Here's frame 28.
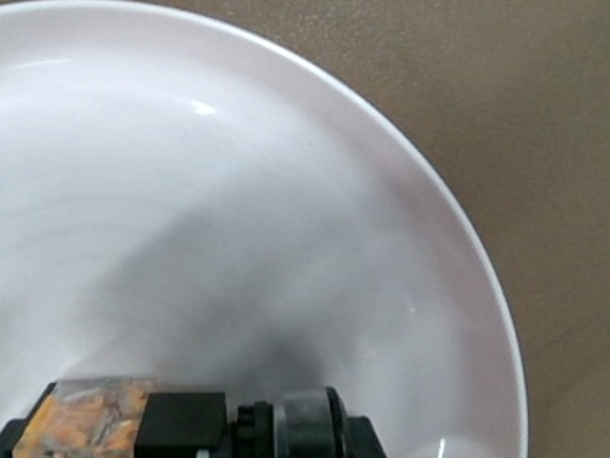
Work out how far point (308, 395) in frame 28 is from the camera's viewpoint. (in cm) approximately 14.4cm
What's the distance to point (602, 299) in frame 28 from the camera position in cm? approximately 16.2cm
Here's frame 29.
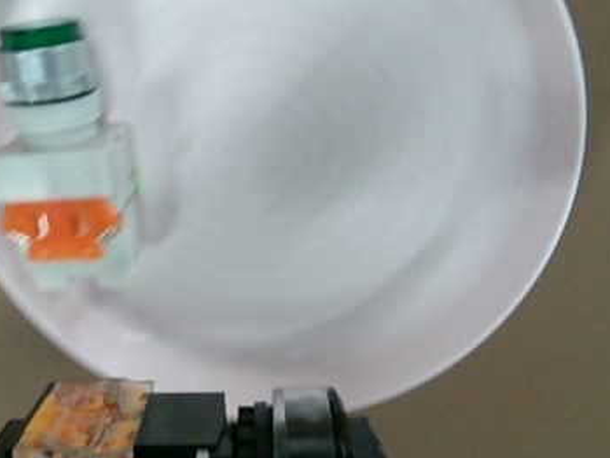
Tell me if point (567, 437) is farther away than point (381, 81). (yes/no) yes
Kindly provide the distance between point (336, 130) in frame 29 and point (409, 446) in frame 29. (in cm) approximately 12.6cm
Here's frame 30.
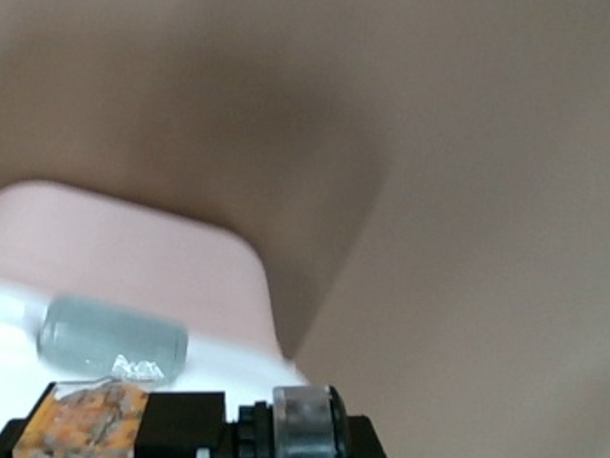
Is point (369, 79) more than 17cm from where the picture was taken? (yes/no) yes
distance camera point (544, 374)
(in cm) approximately 56.0cm
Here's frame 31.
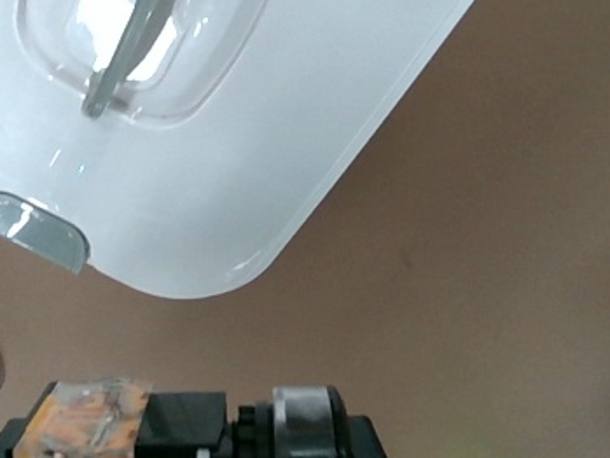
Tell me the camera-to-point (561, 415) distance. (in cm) approximately 64.1cm
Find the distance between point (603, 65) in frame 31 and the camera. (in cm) approximately 44.2cm
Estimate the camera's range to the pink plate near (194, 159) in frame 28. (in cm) approximately 14.8cm
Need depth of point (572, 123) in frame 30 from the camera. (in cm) approximately 42.7cm
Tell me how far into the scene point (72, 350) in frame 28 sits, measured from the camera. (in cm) approximately 15.4cm
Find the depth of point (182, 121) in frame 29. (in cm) approximately 20.8cm
